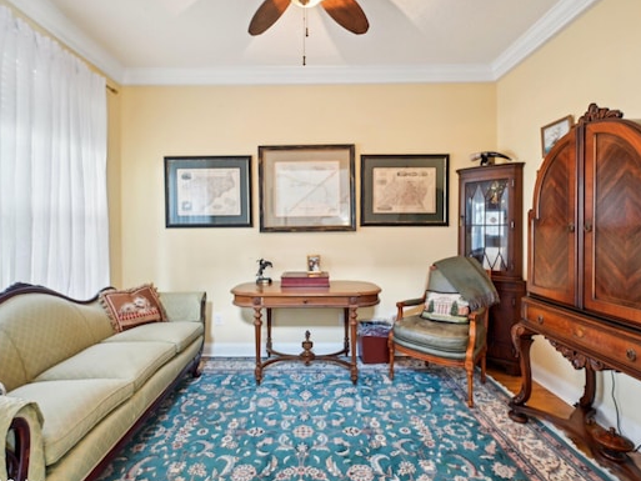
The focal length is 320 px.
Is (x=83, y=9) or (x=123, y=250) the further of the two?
(x=123, y=250)

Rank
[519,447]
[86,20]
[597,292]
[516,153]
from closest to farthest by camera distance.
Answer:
[597,292] → [519,447] → [86,20] → [516,153]

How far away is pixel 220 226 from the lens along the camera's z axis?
3168 mm

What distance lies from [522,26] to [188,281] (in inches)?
145

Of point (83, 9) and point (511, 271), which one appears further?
point (511, 271)

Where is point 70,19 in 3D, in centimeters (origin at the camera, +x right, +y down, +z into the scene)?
(-188, -166, 229)

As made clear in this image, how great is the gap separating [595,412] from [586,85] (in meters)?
2.21

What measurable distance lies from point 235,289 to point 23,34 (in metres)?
2.23

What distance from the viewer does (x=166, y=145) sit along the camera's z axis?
3127mm

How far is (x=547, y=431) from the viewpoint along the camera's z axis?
2.04m

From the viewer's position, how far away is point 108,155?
9.57 ft

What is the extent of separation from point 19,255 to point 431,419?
2.88 m

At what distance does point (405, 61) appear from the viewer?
10.0 ft

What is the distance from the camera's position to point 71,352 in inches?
76.8

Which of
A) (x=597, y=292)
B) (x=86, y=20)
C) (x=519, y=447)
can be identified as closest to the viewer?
(x=597, y=292)

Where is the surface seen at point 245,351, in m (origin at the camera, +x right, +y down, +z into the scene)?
(-0.78, 1.14, 3.18)

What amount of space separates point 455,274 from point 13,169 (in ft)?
10.5

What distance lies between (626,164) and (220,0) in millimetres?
2509

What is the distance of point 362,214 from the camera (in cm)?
322

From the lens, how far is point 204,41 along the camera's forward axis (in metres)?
2.62

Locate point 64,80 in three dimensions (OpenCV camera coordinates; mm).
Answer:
(-1901, -1182, 2254)

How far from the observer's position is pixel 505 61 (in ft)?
9.86

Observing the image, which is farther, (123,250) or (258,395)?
(123,250)
